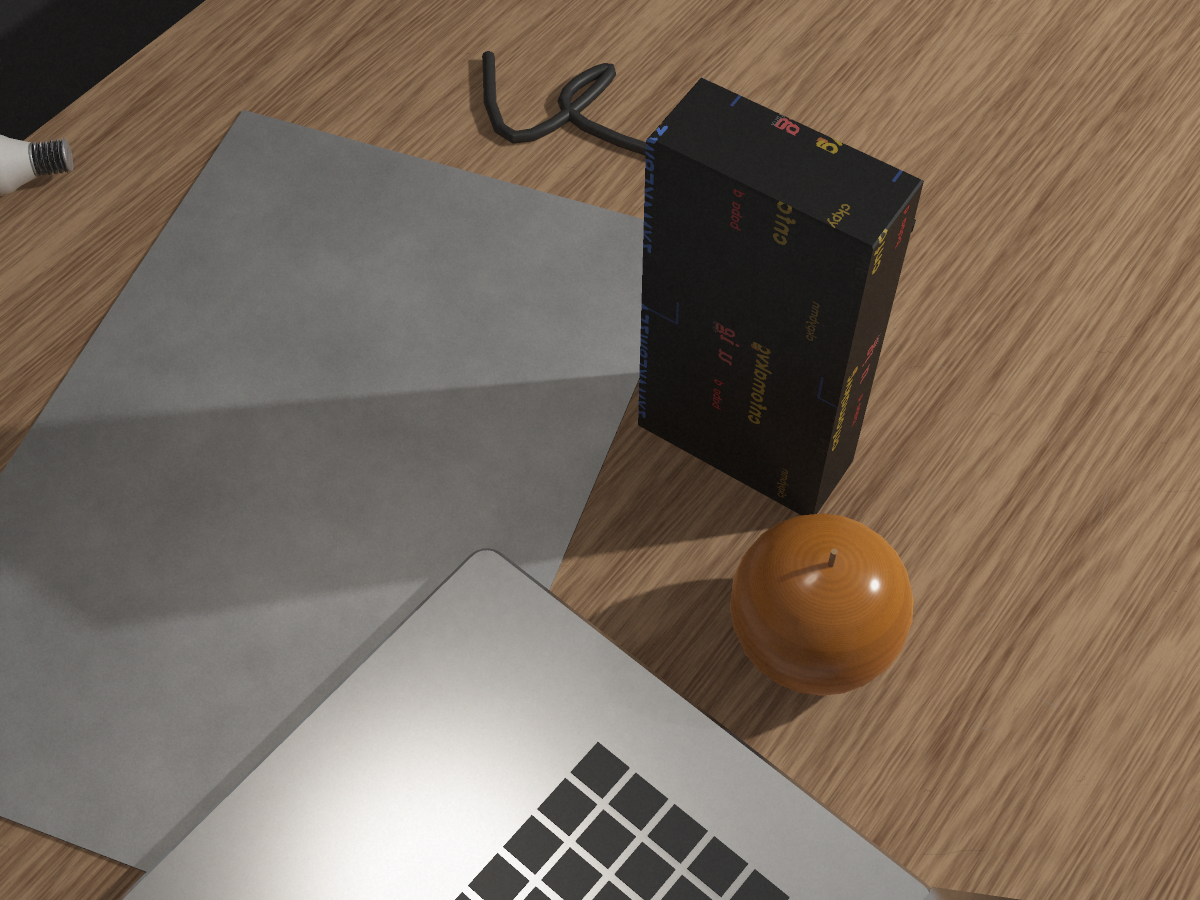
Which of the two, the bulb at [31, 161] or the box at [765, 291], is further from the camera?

bulb

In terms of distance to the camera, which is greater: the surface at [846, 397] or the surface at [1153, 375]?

surface at [1153, 375]

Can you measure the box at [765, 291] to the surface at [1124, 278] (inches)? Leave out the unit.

10.1

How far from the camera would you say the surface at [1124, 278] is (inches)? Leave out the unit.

28.7

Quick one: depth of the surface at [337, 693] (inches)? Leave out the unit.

23.8

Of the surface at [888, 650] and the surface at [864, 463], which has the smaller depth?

surface at [888, 650]

